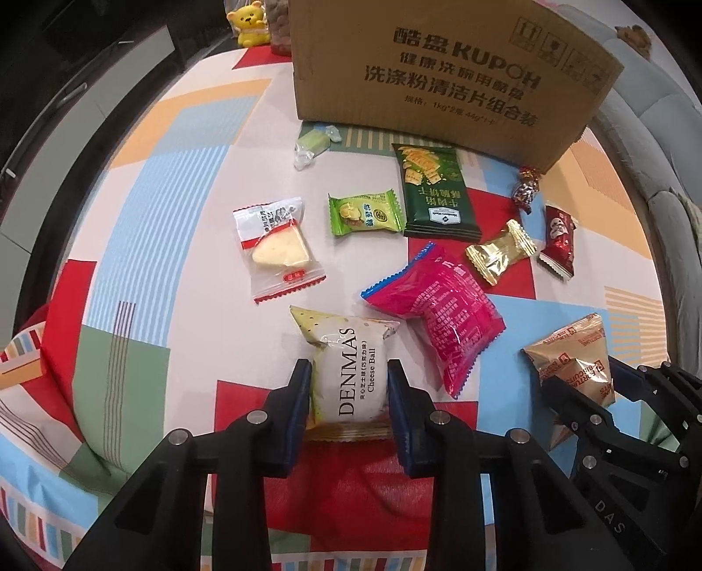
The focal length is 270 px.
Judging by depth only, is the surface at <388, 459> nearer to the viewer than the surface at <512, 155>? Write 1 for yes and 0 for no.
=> 1
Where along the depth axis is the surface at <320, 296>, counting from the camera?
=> 15.3 centimetres
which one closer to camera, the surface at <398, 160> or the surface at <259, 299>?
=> The surface at <259, 299>
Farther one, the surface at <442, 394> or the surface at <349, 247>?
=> The surface at <349, 247>
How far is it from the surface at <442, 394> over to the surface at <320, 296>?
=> 8.9 centimetres
